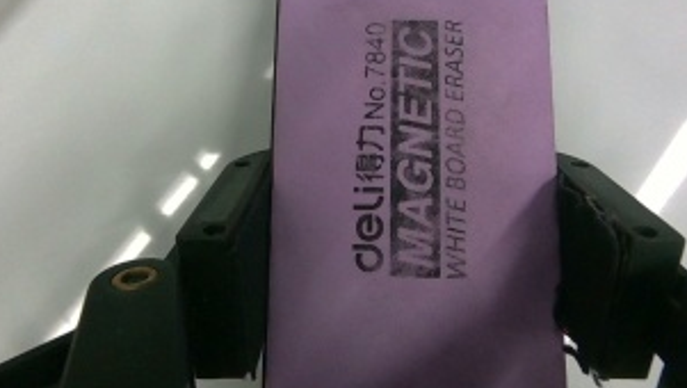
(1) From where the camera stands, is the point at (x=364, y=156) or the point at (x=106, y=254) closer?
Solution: point at (x=364, y=156)
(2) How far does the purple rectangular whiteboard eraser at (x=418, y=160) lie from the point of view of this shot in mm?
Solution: 82
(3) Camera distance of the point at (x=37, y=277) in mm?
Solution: 118
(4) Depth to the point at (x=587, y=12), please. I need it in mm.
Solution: 121
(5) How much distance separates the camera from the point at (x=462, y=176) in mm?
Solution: 81
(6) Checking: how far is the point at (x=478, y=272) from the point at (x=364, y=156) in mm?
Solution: 26
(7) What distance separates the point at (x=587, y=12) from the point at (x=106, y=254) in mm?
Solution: 132
